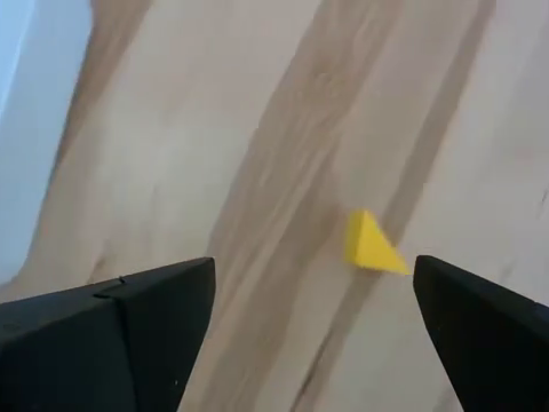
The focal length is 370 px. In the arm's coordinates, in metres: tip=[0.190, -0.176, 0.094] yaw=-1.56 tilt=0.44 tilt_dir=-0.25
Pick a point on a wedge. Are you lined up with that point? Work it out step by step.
Wedge: at (375, 243)
Where the gripper would land: (276, 255)
Offset right in the picture: about 0.048 m
Offset up in the picture: about 0.007 m
Picture right, in the arm's axes = (cos(yaw), sin(yaw)) = (cos(-1.56), sin(-1.56)) = (0.011, -1.000)
Picture up, in the arm's axes = (-sin(yaw), cos(yaw)) = (1.000, 0.011)
Move = offset right * picture right + offset up * picture up = 0.048 * (0.011, -1.000) + 0.007 * (1.000, 0.011) = (0.008, -0.048) m
New position = tip + move = (0.190, -0.176) + (0.008, -0.048) = (0.198, -0.224) m
Distance to move = sqrt(0.008^2 + (-0.048)^2) = 0.049 m
Lined up (within 0.02 m)? 0.049 >= 0.02, so no
